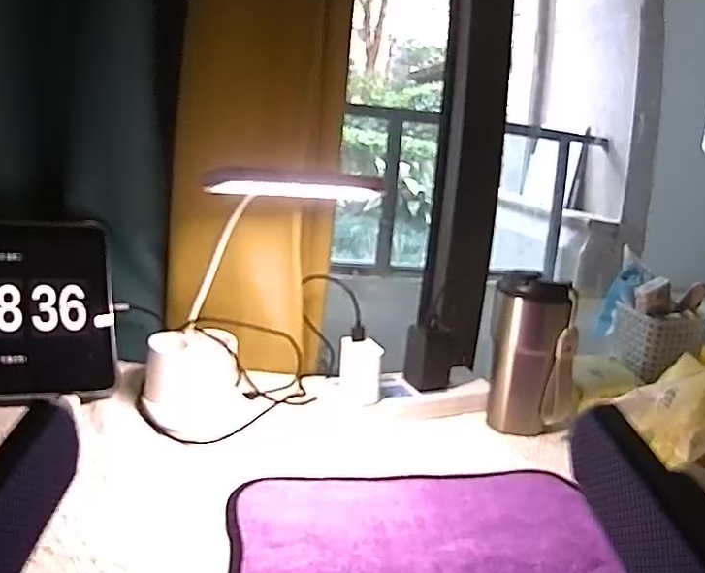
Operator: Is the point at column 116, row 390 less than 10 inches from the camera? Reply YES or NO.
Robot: NO.
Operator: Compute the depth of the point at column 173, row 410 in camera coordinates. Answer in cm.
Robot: 55.6 centimeters.
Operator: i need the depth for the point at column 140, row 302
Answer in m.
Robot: 0.632 meters.
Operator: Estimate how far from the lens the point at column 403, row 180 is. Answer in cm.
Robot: 232.3 centimeters.
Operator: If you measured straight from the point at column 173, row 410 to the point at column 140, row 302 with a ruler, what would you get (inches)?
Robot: 5.6 inches.
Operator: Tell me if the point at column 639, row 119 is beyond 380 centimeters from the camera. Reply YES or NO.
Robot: NO.
